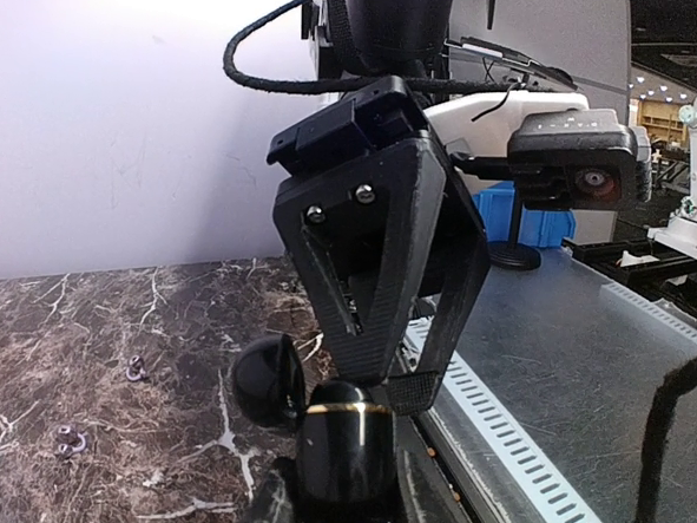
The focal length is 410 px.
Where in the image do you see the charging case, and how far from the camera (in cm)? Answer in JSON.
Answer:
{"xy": [346, 451], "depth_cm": 7.2}

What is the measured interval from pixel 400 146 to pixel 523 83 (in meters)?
0.814

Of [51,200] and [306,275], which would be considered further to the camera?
[51,200]

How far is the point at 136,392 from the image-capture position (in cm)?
33.8

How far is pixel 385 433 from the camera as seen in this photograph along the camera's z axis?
77 millimetres

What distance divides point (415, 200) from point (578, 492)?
26.3 centimetres

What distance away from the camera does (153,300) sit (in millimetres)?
519

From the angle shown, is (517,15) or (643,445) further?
(517,15)

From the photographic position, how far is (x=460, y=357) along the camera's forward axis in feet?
1.335

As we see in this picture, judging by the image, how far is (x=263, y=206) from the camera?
28.68 inches

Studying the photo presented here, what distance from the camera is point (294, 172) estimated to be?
0.167 m

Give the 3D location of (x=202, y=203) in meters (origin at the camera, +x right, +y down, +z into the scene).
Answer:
(-0.264, -0.105, 0.696)

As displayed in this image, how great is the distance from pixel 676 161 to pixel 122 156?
18.784 feet

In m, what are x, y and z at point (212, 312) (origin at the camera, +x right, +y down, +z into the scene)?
(-0.174, 0.065, 0.497)

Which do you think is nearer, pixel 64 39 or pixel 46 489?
pixel 46 489

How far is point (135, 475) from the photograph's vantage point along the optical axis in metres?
0.247

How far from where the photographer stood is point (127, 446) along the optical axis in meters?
0.272

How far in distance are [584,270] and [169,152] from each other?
2.496 ft
